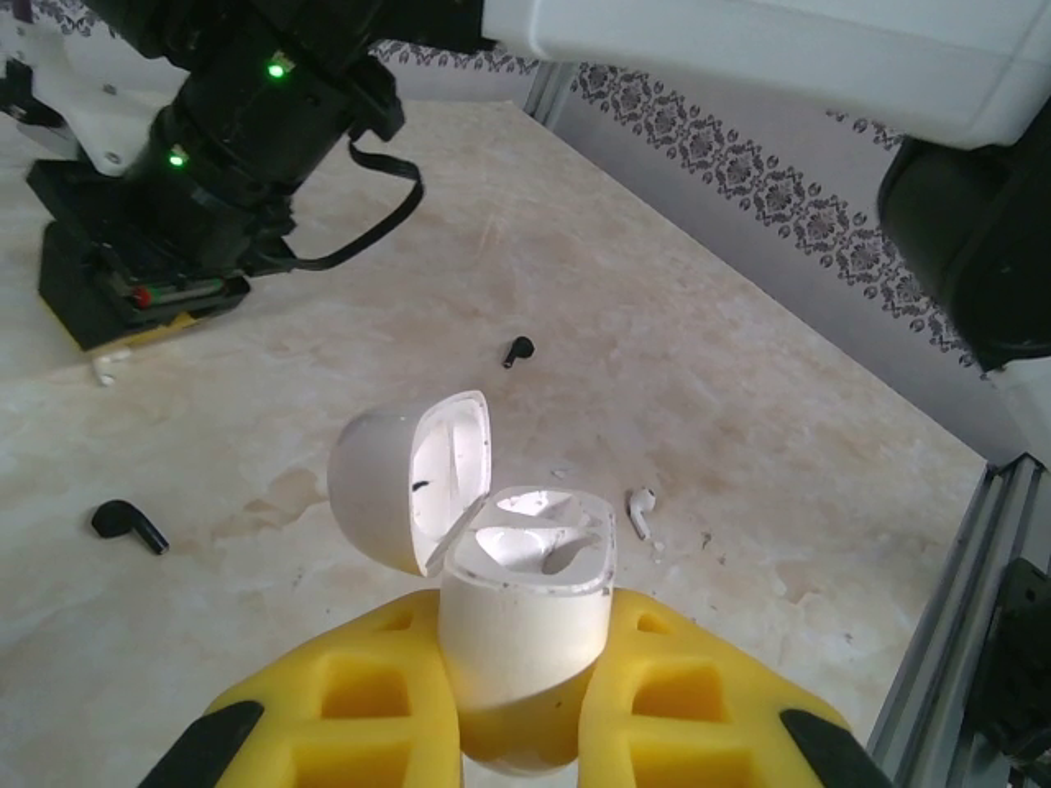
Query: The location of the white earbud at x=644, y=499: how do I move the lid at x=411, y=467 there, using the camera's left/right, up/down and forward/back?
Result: 9.1 cm right, then 5.3 cm down, then 31.5 cm forward.
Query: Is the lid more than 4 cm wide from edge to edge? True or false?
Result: False.
